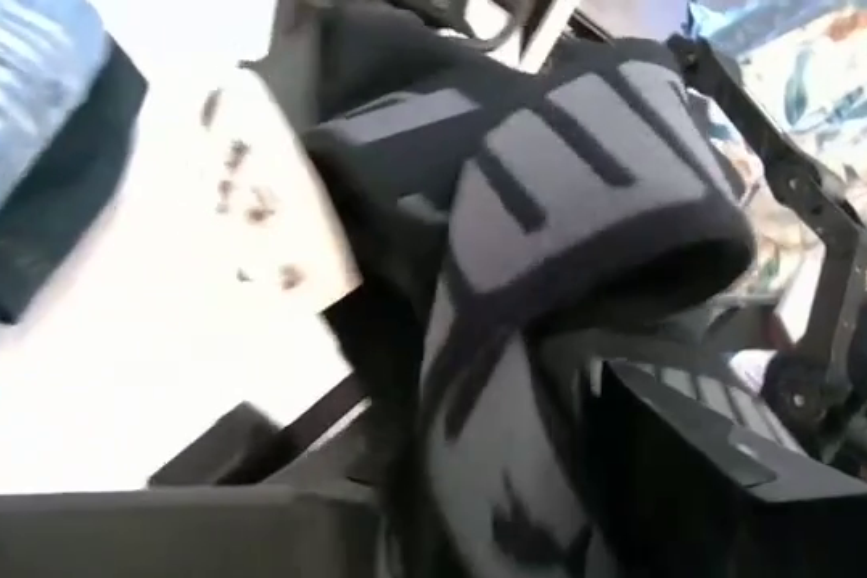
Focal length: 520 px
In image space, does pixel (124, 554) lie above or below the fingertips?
below

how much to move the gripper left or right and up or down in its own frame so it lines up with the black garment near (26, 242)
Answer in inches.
left 11.6in / down 0.9in

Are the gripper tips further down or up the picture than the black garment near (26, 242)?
down

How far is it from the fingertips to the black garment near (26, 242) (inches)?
14.4in

